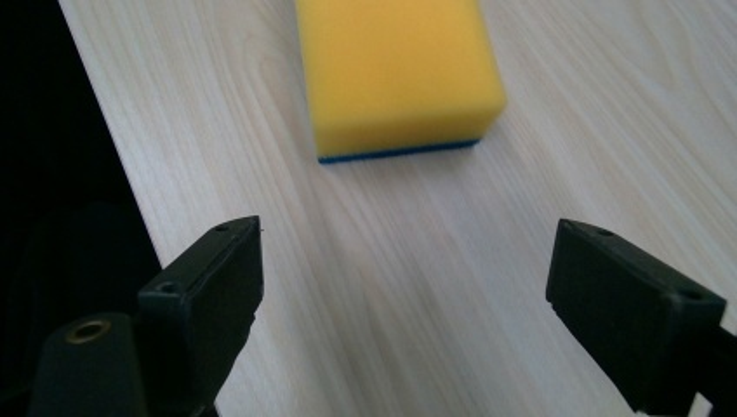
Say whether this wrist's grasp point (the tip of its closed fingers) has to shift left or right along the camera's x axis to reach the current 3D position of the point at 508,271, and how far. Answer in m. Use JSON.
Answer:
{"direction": "right", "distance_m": 0.048}

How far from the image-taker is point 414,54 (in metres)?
0.13

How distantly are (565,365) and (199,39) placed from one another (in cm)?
20.7

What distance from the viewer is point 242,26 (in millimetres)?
171

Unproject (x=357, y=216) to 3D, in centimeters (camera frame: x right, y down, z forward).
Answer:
(-0.4, 0.3, 15.5)

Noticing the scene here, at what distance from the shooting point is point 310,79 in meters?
0.13

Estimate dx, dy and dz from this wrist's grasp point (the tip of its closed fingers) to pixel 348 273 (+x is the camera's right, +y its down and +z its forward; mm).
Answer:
(-16, 19, 38)

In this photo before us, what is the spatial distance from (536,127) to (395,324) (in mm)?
106

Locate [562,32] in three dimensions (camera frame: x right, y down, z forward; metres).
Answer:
(0.094, -0.085, 0.182)

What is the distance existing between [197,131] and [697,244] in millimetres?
219

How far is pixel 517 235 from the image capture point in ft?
0.52

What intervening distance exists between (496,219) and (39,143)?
328 millimetres

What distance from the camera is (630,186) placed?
0.17 meters

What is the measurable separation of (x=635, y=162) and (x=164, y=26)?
0.722ft

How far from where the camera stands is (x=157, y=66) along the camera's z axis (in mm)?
164

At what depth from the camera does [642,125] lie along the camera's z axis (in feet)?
0.57

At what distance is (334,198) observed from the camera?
156mm

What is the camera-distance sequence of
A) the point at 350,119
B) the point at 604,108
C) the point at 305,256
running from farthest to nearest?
1. the point at 604,108
2. the point at 305,256
3. the point at 350,119

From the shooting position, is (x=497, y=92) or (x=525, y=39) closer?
(x=497, y=92)

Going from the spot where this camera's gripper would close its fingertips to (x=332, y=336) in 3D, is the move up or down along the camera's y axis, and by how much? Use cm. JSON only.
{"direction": "down", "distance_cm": 4.2}

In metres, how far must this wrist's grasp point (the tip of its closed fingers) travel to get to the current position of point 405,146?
0.05

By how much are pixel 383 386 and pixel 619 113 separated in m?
0.16

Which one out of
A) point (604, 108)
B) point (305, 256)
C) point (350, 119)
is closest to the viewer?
point (350, 119)

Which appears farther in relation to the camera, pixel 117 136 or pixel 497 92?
pixel 117 136

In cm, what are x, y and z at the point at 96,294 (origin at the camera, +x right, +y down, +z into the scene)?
(-18.9, 6.0, 26.1)

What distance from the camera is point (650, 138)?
0.562 ft
